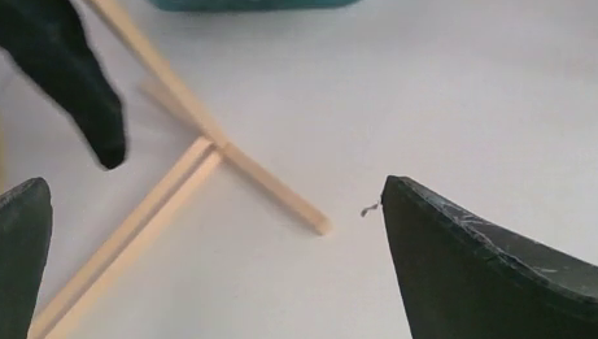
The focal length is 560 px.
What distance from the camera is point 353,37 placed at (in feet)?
1.906

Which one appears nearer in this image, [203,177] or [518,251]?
[518,251]

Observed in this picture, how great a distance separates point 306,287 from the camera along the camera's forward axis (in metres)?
0.481

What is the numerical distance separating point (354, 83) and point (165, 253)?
247 millimetres

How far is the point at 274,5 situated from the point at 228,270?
298 mm

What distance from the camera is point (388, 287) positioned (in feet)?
1.525

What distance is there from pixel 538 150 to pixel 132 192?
37.9cm

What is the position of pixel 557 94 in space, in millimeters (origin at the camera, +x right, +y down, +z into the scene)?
(216, -65, 500)

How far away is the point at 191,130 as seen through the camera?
578mm

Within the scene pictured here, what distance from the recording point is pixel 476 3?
559mm

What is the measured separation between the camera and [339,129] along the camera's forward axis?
53.8cm

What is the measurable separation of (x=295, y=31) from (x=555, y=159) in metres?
0.281

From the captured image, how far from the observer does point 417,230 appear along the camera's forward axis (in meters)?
0.129

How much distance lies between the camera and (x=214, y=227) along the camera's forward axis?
526mm

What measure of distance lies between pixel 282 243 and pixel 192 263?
8.7 cm

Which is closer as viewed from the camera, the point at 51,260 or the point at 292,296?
the point at 292,296

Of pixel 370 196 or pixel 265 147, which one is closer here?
pixel 370 196

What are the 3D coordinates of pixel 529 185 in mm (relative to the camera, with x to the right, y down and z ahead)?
(181, 11, 473)

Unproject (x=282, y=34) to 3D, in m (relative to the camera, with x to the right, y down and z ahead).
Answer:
(-0.019, -0.149, 0.607)

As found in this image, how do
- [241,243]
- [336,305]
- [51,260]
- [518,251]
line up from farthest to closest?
1. [51,260]
2. [241,243]
3. [336,305]
4. [518,251]

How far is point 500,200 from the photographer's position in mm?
473

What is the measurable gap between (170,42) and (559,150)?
0.422 m

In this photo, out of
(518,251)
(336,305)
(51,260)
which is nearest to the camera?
(518,251)
